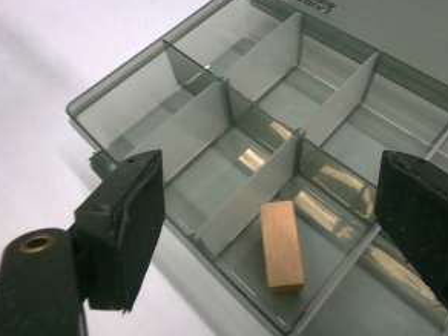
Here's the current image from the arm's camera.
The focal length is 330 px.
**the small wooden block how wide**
0.015 meters

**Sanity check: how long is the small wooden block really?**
0.037 meters

